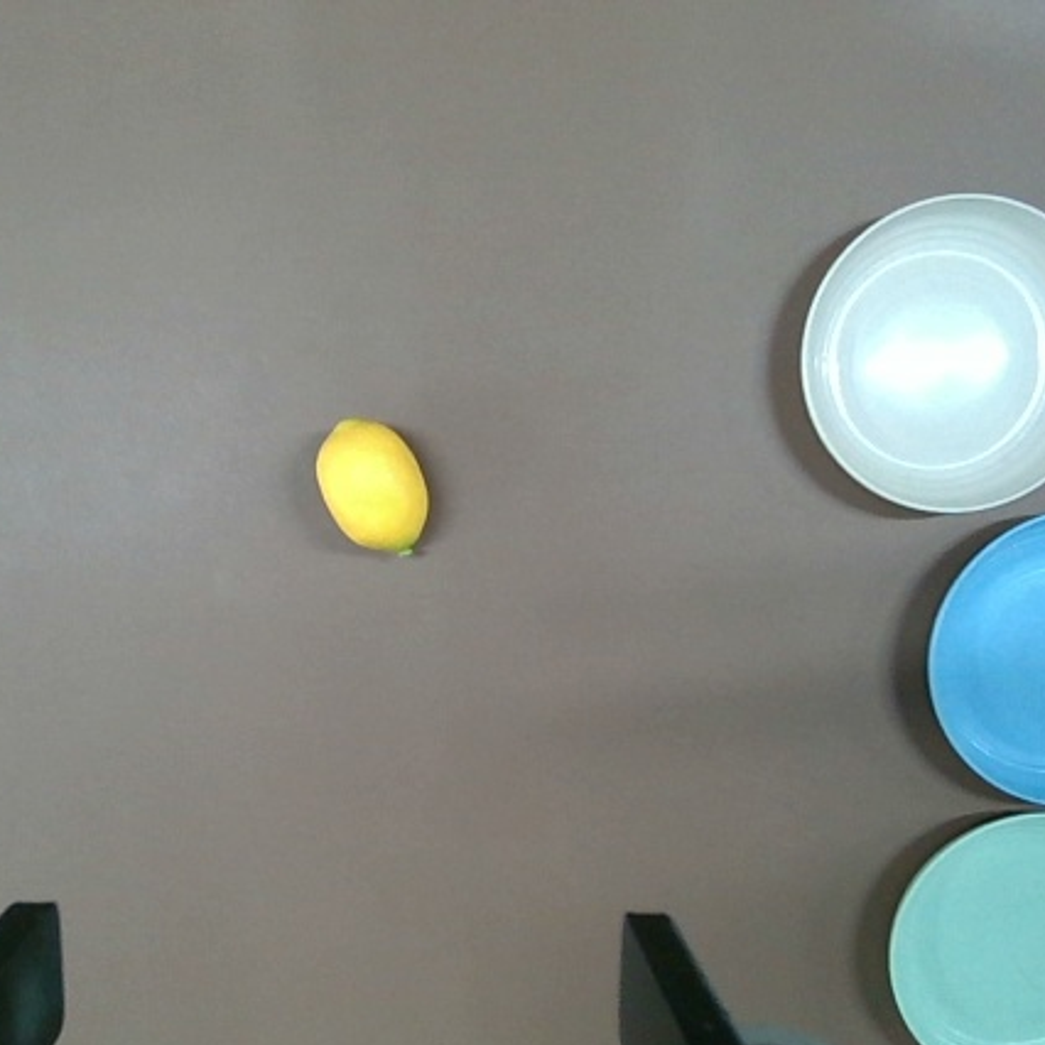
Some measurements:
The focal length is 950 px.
The lemon vs the plate @ 960,329: smaller in real life is the lemon.
In this photo, the way the lemon must go, left or right, to reach the plate @ 960,329 is right.
